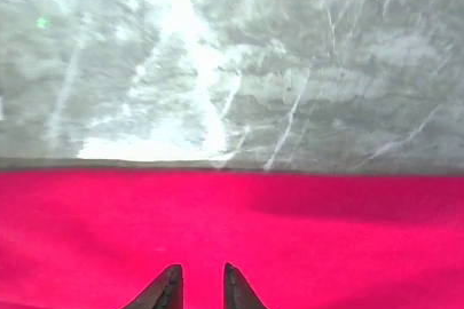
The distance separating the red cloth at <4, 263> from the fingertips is 11.2 centimetres.
